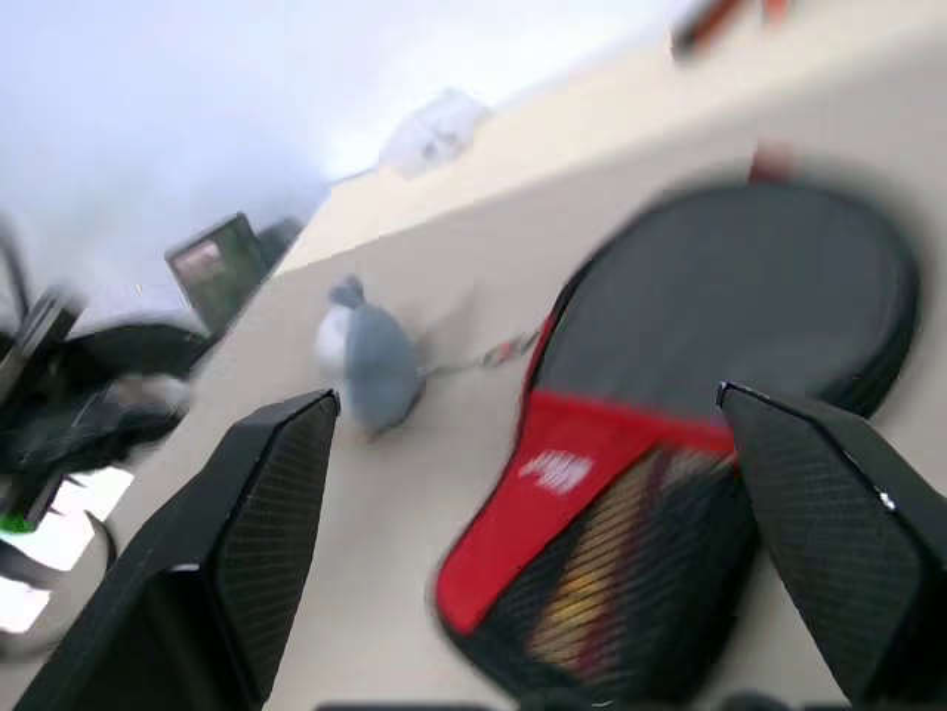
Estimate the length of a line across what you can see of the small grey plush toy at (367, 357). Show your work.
Actual size ≈ 9.0 cm
Opposite edges: (332, 289), (400, 421)
Apparent size = sqrt((400 - 332)^2 + (421 - 289)^2) = 148 px
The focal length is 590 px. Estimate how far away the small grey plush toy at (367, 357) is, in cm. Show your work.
Distance = focal length * actual size / apparent size = 590 * 9.0 / 148 = 35.9 cm
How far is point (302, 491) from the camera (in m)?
0.09
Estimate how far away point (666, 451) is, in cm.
22.3
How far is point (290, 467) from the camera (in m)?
0.08
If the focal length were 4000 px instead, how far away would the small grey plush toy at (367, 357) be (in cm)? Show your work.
Distance = focal length * actual size / apparent size = 4000 * 9.0 / 148 = 243.2 cm
